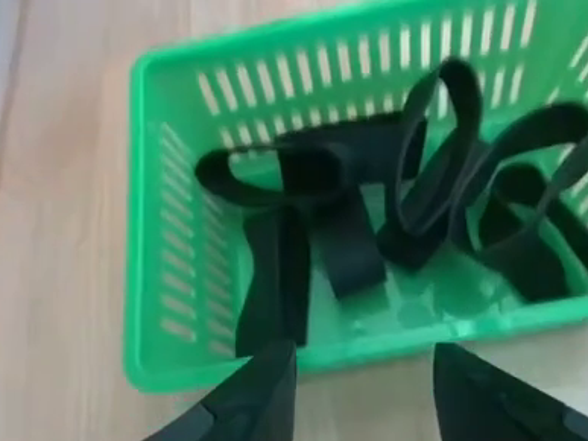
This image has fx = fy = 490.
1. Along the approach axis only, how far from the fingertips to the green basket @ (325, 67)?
8.8 centimetres
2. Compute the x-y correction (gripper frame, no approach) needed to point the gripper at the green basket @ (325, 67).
1.0 centimetres to the left, 6.4 centimetres up
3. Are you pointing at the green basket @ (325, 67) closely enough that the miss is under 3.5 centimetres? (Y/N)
N
